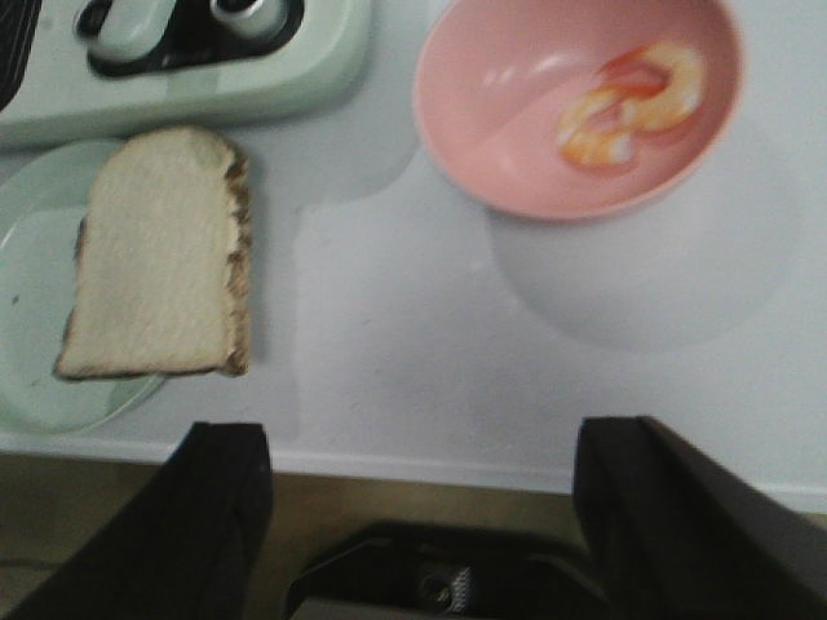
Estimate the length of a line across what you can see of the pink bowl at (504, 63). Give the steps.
Real size ≈ 12.5 cm
Edge pixels: (415, 109), (734, 109)
Size in the image = 734 − 415 = 319 px
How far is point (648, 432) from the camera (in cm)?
10.2
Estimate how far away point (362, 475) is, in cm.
30.8
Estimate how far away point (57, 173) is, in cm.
40.5
